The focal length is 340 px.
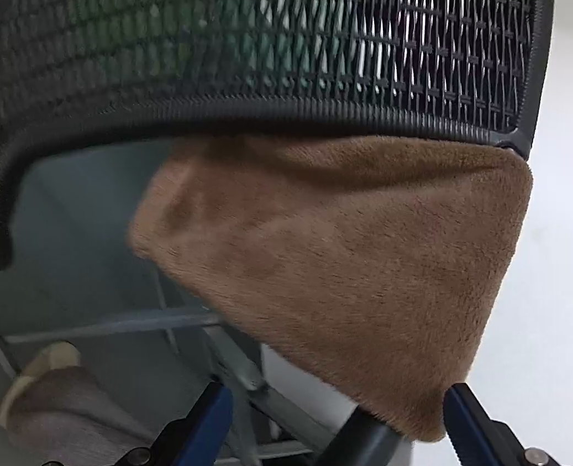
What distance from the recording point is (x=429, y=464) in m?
1.012

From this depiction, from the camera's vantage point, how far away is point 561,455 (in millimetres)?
723

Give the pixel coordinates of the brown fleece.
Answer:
[356, 273]

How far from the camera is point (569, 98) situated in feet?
1.565

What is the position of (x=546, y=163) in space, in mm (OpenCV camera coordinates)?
(526, -174, 553)

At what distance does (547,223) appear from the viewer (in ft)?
1.937

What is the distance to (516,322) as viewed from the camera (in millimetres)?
688

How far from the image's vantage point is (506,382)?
0.749 meters

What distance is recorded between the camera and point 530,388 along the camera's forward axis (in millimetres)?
716

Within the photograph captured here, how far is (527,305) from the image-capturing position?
66.3 centimetres
